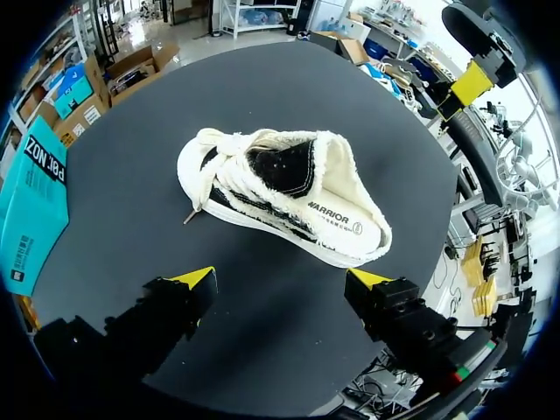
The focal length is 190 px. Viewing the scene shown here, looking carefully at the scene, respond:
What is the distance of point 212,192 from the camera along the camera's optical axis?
0.17 m

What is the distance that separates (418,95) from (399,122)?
0.92 meters

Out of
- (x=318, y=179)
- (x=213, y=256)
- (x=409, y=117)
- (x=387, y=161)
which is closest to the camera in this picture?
(x=318, y=179)

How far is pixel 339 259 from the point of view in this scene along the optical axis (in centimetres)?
18.8

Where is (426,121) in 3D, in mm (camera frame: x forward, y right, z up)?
(943, 1065, 623)

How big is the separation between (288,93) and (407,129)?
0.30 meters

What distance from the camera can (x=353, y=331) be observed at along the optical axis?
18.3 centimetres

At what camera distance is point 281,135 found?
156mm

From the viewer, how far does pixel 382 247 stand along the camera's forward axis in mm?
178

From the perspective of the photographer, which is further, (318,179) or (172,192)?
(172,192)

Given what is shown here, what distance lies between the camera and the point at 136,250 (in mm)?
172

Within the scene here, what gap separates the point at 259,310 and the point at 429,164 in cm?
45.2

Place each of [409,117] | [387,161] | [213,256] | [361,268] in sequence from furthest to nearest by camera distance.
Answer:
[409,117]
[387,161]
[361,268]
[213,256]

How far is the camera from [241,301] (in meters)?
0.18

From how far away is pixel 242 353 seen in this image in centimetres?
15.6

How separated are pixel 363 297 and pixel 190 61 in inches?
98.34

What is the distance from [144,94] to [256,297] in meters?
0.45

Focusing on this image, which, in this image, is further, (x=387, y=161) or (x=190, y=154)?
(x=387, y=161)

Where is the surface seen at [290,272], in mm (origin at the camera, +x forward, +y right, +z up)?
(200, 10, -75)

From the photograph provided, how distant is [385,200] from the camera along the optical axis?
0.26 metres

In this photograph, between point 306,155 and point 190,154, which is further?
point 190,154

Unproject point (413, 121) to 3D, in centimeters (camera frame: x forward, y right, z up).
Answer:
(38.3, 37.0, 23.8)

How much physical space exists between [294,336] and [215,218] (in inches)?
6.55
